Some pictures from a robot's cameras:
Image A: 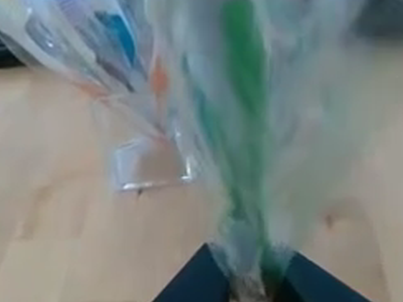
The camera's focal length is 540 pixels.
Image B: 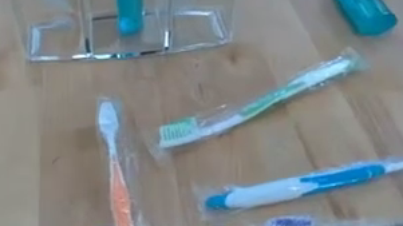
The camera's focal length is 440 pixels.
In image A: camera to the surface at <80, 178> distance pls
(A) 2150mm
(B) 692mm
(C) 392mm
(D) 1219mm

C

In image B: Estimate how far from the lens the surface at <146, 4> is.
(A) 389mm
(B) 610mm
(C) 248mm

A

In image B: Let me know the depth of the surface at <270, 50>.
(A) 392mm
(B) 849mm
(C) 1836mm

A

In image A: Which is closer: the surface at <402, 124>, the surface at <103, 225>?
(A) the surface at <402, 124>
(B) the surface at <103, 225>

B

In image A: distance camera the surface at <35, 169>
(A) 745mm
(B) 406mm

B

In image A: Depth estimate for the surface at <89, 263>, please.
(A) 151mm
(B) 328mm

B

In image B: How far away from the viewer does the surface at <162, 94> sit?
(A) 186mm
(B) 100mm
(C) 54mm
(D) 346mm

D

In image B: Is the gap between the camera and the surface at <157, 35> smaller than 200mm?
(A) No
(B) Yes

A

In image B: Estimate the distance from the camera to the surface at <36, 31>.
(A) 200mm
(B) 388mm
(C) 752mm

B

